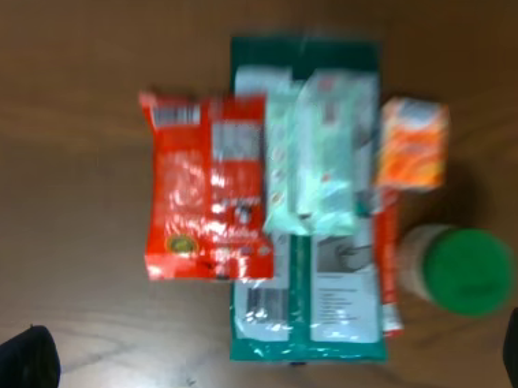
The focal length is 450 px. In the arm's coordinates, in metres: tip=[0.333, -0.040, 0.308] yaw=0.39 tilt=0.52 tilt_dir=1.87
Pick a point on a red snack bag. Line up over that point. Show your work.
Red snack bag: at (208, 243)
Spot straight below the gripper: (252, 262)
Error right in the image ≈ -0.039 m
Error up in the image ≈ 0.016 m
Image right, in the arm's axes = (cos(yaw), sin(yaw)) = (cos(0.39), sin(0.39)) = (0.925, 0.380)
Image up, in the arm's axes = (-sin(yaw), cos(yaw)) = (-0.380, 0.925)
Move = error right · image right + error up · image up = -0.039 · (0.925, 0.380) + 0.016 · (-0.380, 0.925) = (-0.042, 0.000) m
New position = tip + move = (0.333, -0.040) + (-0.042, 0.000) = (0.291, -0.040) m
Length of the move = √((-0.042)² + 0.000²) = 0.042 m
Lined up before moving (within 0.02 m)? 0.042 ≥ 0.02, so no
